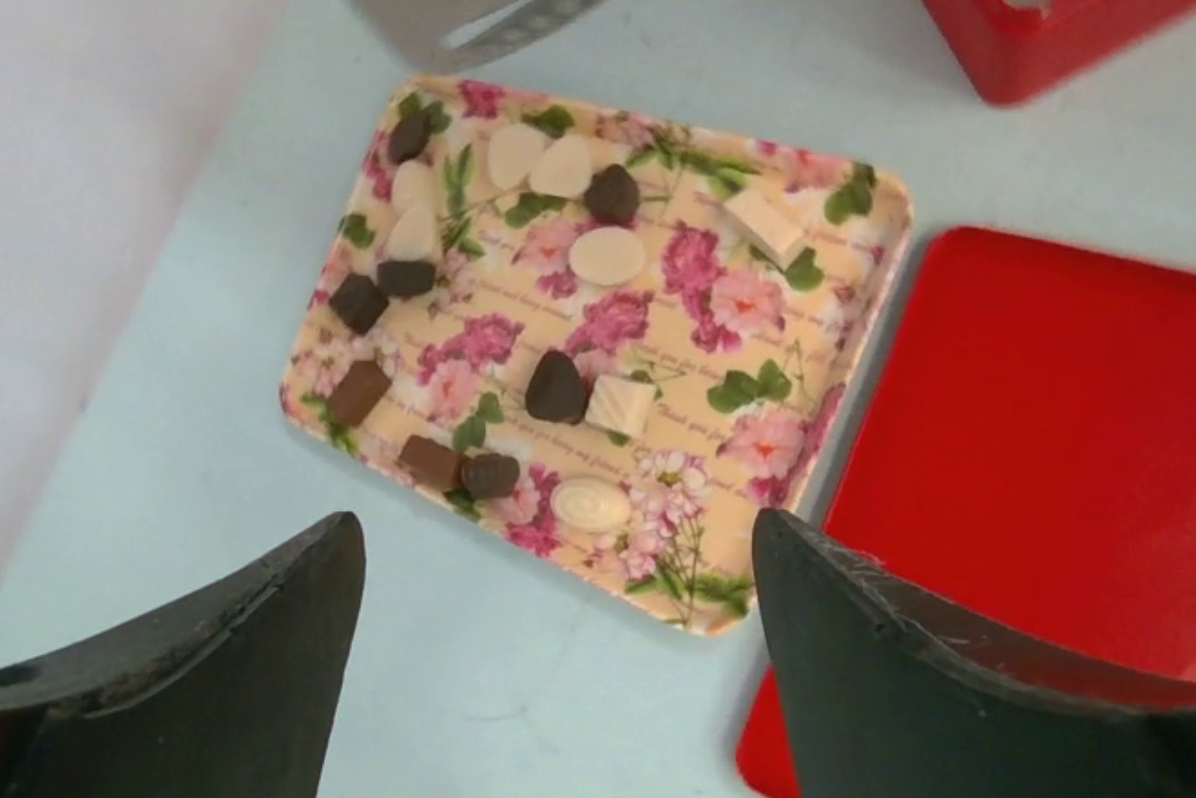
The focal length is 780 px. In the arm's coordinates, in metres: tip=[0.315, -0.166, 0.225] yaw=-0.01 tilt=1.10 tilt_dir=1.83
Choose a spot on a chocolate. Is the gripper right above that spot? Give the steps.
Chocolate: pixel (557, 387)
Going straight down, the gripper lands at: (780, 536)
Gap right in the image ≈ -0.097 m
Gap up in the image ≈ 0.071 m
Image right, in the arm's axes = (cos(yaw), sin(yaw)) = (cos(-0.01), sin(-0.01)) = (1.000, -0.010)
Image up, in the arm's axes = (-sin(yaw), cos(yaw)) = (0.010, 1.000)
Move = gap right · image right + gap up · image up = -0.097 · (1.000, -0.010) + 0.071 · (0.010, 1.000) = (-0.096, 0.072) m
Target = tip + move = (0.315, -0.166) + (-0.096, 0.072) = (0.219, -0.094) m
Distance to move = √((-0.096)² + 0.072²) = 0.120 m
Lined up (within 0.02 m)? 0.120 ≥ 0.02, so no
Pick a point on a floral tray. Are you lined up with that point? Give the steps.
Floral tray: pixel (700, 601)
Going straight down, the gripper lands at: (780, 536)
Gap right in the image ≈ -0.036 m
Gap up in the image ≈ -0.028 m
Image right, in the arm's axes = (cos(yaw), sin(yaw)) = (cos(-0.01), sin(-0.01)) = (1.000, -0.010)
Image up, in the arm's axes = (-sin(yaw), cos(yaw)) = (0.010, 1.000)
Move = gap right · image right + gap up · image up = -0.036 · (1.000, -0.010) + (-0.028) · (0.010, 1.000) = (-0.036, -0.028) m
Target = tip + move = (0.315, -0.166) + (-0.036, -0.028) = (0.279, -0.194) m
Distance to move = √((-0.036)² + (-0.028)²) = 0.046 m
Lined up (within 0.02 m)? 0.046 ≥ 0.02, so no
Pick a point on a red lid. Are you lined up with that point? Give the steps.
Red lid: pixel (1097, 447)
Going straight down, the gripper lands at: (780, 536)
Gap right in the image ≈ 0.121 m
Gap up in the image ≈ 0.033 m
Image right, in the arm's axes = (cos(yaw), sin(yaw)) = (cos(-0.01), sin(-0.01)) = (1.000, -0.010)
Image up, in the arm's axes = (-sin(yaw), cos(yaw)) = (0.010, 1.000)
Move = gap right · image right + gap up · image up = 0.121 · (1.000, -0.010) + 0.033 · (0.010, 1.000) = (0.121, 0.032) m
Target = tip + move = (0.315, -0.166) + (0.121, 0.032) = (0.436, -0.134) m
Distance to move = √(0.121² + 0.032²) = 0.125 m
Lined up (within 0.02 m)? 0.125 ≥ 0.02, so no
